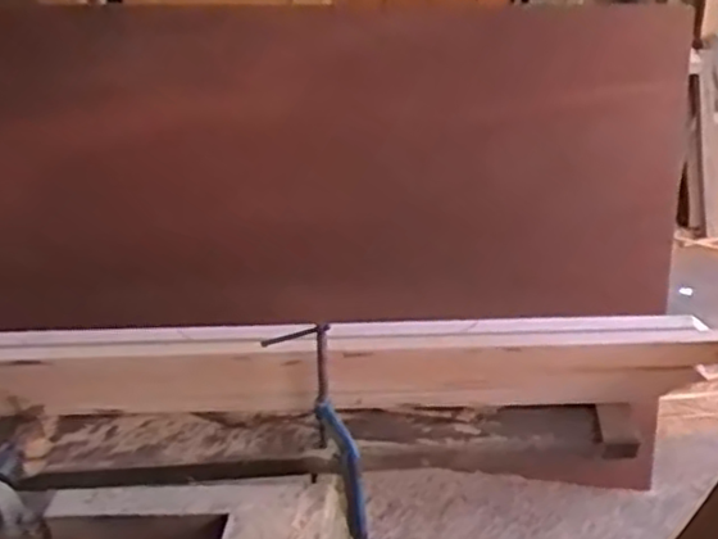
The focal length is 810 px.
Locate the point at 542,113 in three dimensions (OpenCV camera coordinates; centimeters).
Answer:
(49.9, -41.4, 218.2)

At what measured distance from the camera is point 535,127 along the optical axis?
2.191m

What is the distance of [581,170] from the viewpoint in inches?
85.30

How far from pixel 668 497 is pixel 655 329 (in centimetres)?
99.0

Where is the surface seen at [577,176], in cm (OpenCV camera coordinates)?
(59.2, -24.8, 216.6)

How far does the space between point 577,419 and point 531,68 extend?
4.039 ft

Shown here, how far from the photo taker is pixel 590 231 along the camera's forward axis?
215.1 centimetres

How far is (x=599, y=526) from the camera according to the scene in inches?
74.64

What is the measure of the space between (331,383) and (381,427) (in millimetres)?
111

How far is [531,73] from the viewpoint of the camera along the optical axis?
7.086 ft

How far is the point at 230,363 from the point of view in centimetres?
124.5

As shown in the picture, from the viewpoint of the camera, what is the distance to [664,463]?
6.728ft

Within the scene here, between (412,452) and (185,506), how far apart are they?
1.065 feet

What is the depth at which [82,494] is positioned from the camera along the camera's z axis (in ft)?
3.769

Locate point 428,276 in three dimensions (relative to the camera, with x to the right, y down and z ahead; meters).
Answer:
(0.205, 0.022, 2.297)

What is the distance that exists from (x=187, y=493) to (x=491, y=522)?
1060 mm

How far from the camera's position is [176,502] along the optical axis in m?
1.113

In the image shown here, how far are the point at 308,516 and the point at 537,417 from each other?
38.7 cm
